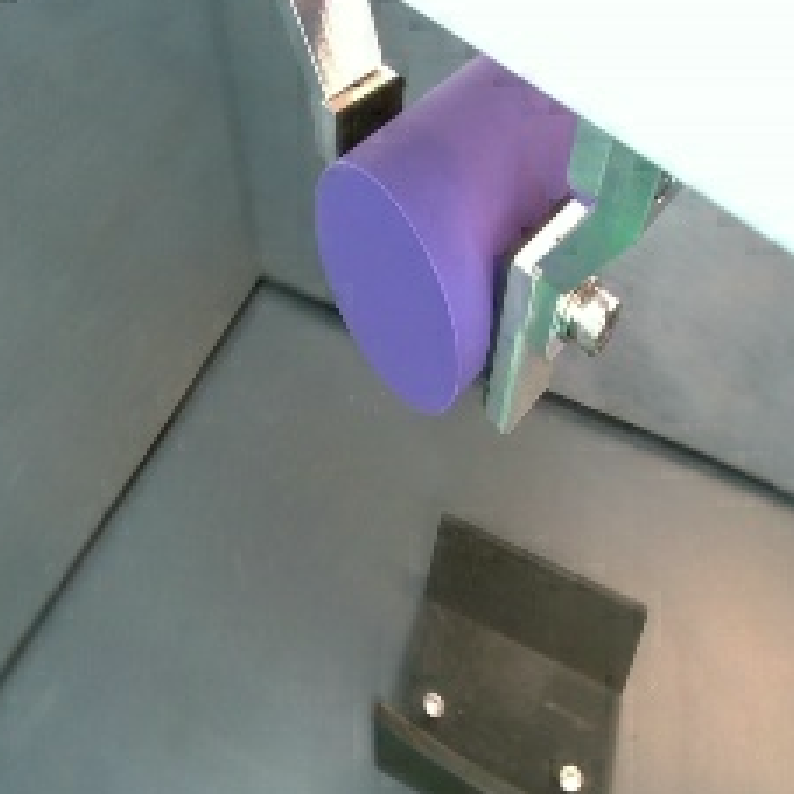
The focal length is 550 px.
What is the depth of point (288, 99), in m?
0.44
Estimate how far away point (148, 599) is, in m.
0.33
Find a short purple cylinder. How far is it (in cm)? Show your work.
Location: (417, 222)
Opposite edges: (327, 175), (501, 257)
Size in the image = √((501 - 327)² + (257 - 175)²) = 192 px
Physical size ≈ 4.4 cm
Distance from the camera = focal length · physical size / size in the image = 550 · 4.4 / 192 = 12.6 cm
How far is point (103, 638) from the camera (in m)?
0.32
